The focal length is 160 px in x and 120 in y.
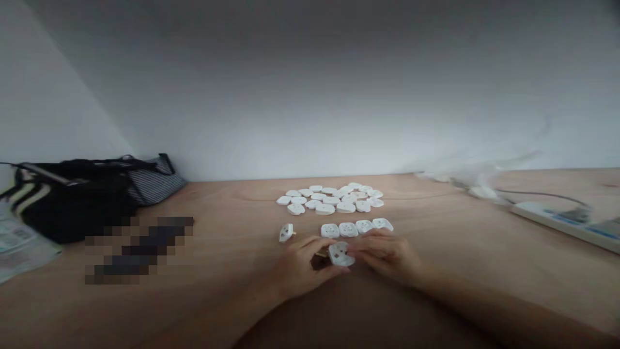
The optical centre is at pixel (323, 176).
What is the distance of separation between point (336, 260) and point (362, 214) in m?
0.178

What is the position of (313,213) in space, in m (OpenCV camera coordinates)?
(-0.025, 0.128, 0.414)

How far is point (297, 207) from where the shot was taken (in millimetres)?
435

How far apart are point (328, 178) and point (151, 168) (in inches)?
23.24

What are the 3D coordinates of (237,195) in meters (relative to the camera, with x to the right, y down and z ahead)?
(-0.289, 0.085, 0.534)

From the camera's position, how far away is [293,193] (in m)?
0.519

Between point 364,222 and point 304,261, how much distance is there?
195mm

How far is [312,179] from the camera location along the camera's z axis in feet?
2.086

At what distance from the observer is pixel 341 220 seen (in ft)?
1.260

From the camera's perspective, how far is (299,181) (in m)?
0.630

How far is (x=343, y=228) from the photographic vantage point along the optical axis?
0.354 m

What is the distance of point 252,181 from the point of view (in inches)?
25.38

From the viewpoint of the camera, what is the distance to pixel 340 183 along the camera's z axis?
581mm

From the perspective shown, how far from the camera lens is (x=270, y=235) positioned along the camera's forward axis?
0.350 m

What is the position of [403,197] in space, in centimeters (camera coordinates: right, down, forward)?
(24.6, 8.6, 48.2)

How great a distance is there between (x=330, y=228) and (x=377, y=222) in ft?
0.370
